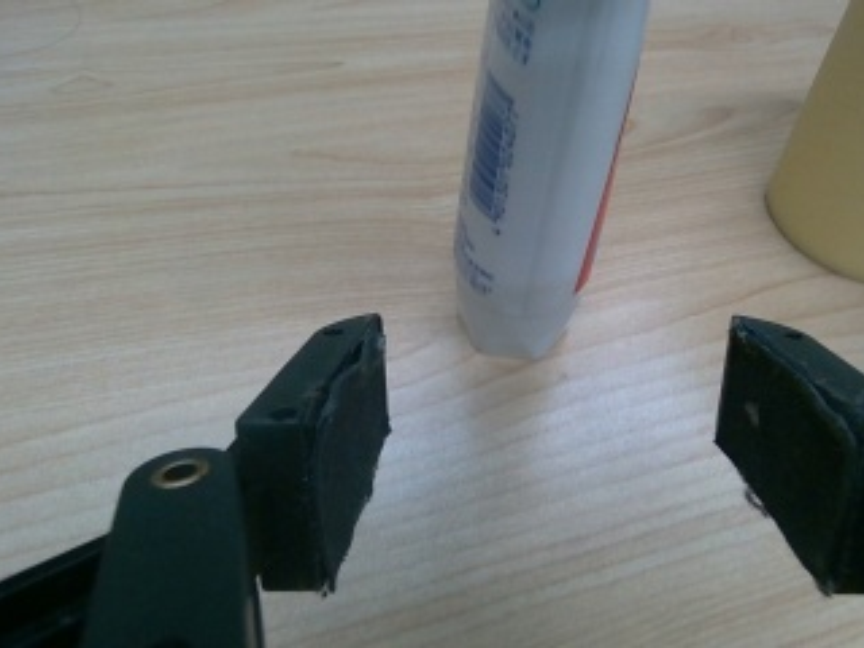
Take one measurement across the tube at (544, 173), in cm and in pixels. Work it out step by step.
True span: about 3.2 cm
Edges: (468, 161), (609, 184)
Apparent span = sqrt((609 - 468)^2 + (184 - 161)^2) = 143 px
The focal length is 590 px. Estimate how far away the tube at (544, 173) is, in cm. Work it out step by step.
Distance from the camera = focal length * true span / apparent span = 590 * 3.2 / 143 = 13.2 cm
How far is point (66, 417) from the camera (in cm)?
15.6
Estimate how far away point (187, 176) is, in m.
0.210
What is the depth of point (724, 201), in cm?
22.9
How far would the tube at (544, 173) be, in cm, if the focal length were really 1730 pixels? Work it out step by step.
Distance from the camera = focal length * true span / apparent span = 1730 * 3.2 / 143 = 38.7 cm
